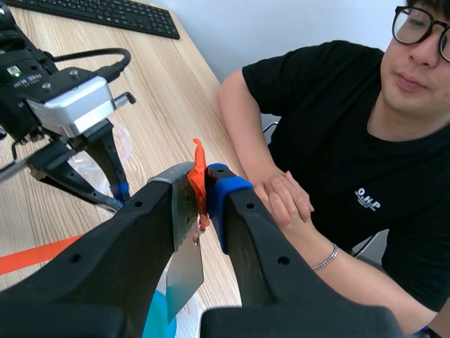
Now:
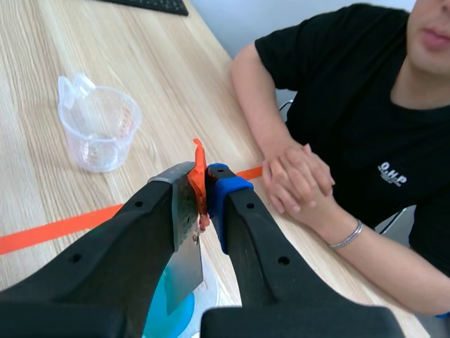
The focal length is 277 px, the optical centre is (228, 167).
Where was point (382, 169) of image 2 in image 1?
[359, 194]
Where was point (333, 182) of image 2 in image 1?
[312, 209]
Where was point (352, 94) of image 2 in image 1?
[332, 124]
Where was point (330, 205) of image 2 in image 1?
[308, 230]
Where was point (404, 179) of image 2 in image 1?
[378, 205]
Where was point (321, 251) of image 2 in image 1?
hidden
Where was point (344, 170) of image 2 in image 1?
[323, 194]
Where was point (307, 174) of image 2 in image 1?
[288, 199]
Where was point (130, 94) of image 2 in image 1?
[120, 118]
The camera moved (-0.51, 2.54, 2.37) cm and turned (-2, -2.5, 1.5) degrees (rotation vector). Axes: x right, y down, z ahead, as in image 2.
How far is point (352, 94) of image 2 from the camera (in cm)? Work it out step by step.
In image 1: (332, 124)
Lens distortion: small
Corrected for the turn = (332, 124) rotated by (2, 2.5, -1.5) degrees = (345, 110)
Shift in y = 110 - 94 = 16 px
Pixels from centre = 110 - 167 = -57 px
Depth = (focal length * move down - pixels from centre * move ahead) / shift = (277 * 2.54 - (-57) * 2.37) / 16 = (703.58 - (-135.09)) / 16 = 838.67 / 16 = 52.4 cm
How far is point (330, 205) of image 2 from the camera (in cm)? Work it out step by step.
In image 1: (308, 230)
Lens distortion: small
Corrected for the turn = (308, 230) rotated by (2, 2.5, -1.5) degrees = (322, 218)
Shift in y = 218 - 205 = 13 px
Pixels from centre = 218 - 167 = 51 px
Depth = (focal length * move down - pixels from centre * move ahead) / shift = (277 * 2.54 - 51 * 2.37) / 13 = (703.58 - 120.87) / 13 = 582.71 / 13 = 44.8 cm
